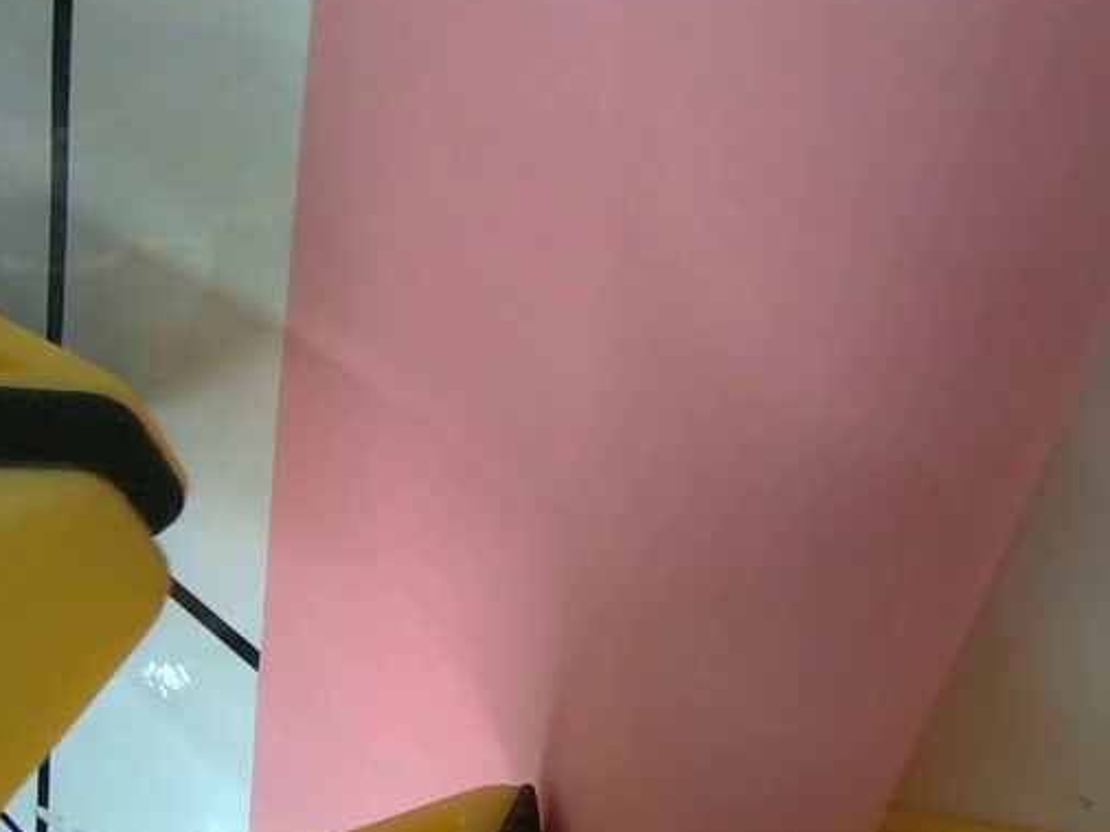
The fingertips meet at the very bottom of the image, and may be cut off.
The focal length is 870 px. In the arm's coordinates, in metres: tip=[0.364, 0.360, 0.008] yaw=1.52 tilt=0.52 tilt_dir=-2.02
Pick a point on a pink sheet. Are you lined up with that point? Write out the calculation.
Pink sheet: at (709, 282)
Where the gripper would land: (676, 825)
Error right in the picture ≈ 0.007 m
Error up in the picture ≈ 0.056 m
Picture right, in the arm's axes = (cos(yaw), sin(yaw)) = (cos(1.52), sin(1.52)) = (0.051, 0.999)
Picture up, in the arm's axes = (-sin(yaw), cos(yaw)) = (-0.999, 0.051)
Move = error right * picture right + error up * picture up = 0.007 * (0.051, 0.999) + 0.056 * (-0.999, 0.051) = (-0.056, 0.010) m
New position = tip + move = (0.364, 0.360) + (-0.056, 0.010) = (0.308, 0.370) m
Distance to move = sqrt((-0.056)^2 + 0.010^2) = 0.057 m
Lined up (within 0.02 m)? 0.057 >= 0.02, so no
